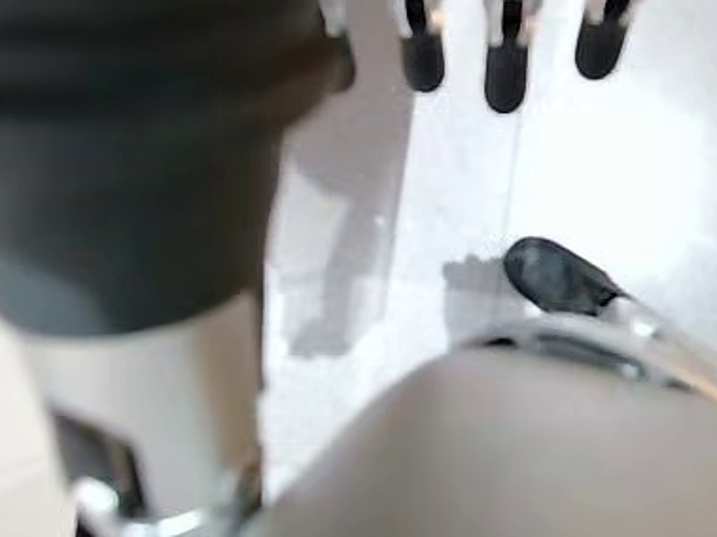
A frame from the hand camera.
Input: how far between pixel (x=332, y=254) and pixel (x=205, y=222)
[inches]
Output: 23.5 in
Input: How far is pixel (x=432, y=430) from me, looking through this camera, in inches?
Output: 4.9 in
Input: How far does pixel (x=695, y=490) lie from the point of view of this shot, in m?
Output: 0.114 m
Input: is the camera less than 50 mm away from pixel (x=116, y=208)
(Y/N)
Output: N
